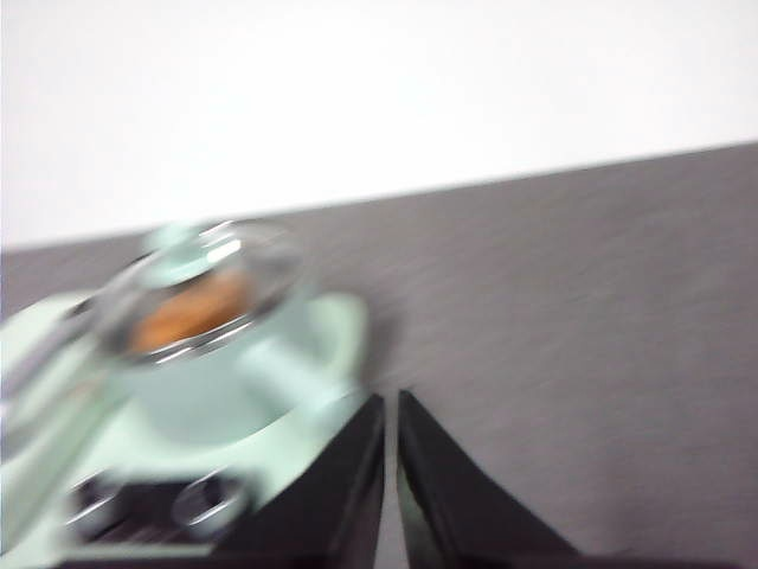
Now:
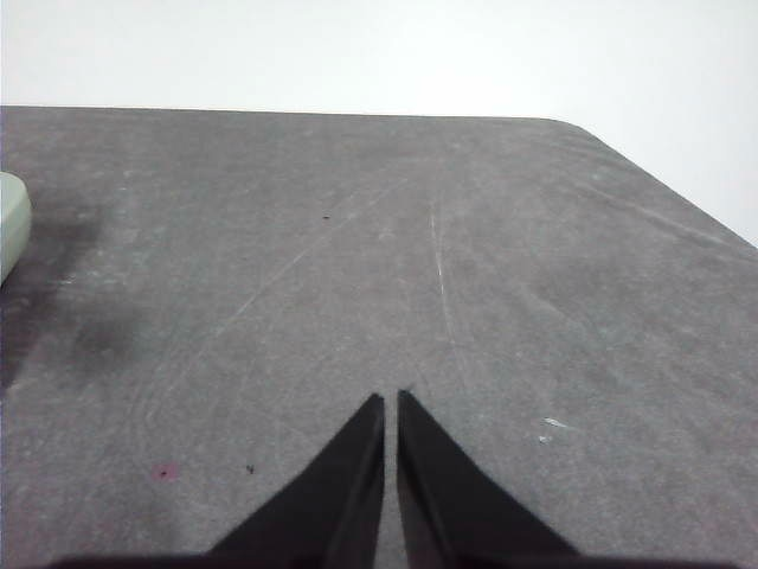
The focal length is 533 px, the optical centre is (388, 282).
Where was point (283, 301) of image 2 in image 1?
[551, 392]
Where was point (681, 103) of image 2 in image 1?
out of view
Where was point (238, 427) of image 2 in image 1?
hidden
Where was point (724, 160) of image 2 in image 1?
out of view
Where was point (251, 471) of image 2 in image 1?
hidden
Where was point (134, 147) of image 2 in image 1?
[411, 236]
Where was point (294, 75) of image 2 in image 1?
[535, 143]
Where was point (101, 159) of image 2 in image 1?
[390, 252]
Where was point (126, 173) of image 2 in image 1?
[410, 265]
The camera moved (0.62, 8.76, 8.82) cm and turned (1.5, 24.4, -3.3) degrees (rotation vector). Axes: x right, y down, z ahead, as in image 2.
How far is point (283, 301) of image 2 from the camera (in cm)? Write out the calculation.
In image 1: (551, 392)
Lens distortion: small
With the camera's turn undone = (551, 392) rotated by (-1.5, -24.4, 3.3) degrees = (312, 405)
Parallax in y = 405 - 301 = 104 px
Pixels from centre = 405 - 282 = 123 px
Depth = (focal length × move down - pixels from centre × move ahead) / parallax = (533 × 8.76 - 123 × 8.82) / 104 = (4669.08 - 1084.86) / 104 = 3584.22 / 104 = 34.5 cm
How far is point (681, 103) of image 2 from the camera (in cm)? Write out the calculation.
In image 1: out of view, so can't triangulate
Depth ≈ 72.8 cm
